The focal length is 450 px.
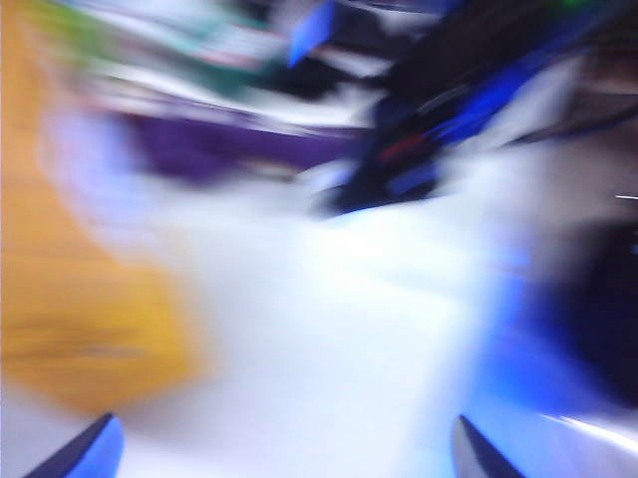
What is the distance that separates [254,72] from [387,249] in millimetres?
195

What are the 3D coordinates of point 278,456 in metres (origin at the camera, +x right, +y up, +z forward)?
(-0.032, -0.141, 0.296)

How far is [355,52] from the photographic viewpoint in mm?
485

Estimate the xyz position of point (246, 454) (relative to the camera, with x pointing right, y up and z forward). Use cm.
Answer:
(-5.3, -14.1, 29.8)

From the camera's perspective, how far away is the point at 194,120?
0.404 metres

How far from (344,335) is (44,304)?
20.1 cm

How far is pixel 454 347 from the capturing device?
33.6 centimetres

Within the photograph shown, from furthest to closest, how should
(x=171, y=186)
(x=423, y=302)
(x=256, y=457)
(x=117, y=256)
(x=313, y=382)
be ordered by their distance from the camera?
(x=171, y=186), (x=423, y=302), (x=313, y=382), (x=256, y=457), (x=117, y=256)

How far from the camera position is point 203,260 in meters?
0.390

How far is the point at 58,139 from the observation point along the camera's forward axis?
172 mm

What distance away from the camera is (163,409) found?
0.317 m

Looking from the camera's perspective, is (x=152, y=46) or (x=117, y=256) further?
(x=152, y=46)

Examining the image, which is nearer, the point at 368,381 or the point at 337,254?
the point at 368,381

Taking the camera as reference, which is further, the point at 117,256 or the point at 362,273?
the point at 362,273

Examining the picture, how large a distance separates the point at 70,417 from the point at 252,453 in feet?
0.435

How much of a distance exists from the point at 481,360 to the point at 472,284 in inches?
2.53

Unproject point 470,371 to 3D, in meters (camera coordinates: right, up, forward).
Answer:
(0.102, -0.094, 0.325)

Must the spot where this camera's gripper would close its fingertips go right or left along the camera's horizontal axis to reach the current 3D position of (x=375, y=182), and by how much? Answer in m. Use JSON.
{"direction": "right", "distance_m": 0.037}

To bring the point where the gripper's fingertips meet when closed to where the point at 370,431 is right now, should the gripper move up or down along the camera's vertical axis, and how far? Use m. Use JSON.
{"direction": "down", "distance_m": 0.090}

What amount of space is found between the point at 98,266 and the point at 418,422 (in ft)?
0.728

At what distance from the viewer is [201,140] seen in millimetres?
405

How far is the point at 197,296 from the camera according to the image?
369 mm

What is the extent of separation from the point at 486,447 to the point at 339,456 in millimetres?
236

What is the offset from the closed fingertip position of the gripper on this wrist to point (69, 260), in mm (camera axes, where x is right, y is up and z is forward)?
(-102, 29, 101)

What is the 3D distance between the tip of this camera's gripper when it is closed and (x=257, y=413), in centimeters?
23.6

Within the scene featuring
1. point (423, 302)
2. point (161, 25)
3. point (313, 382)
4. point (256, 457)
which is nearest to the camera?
point (256, 457)

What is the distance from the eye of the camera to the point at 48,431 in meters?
0.312
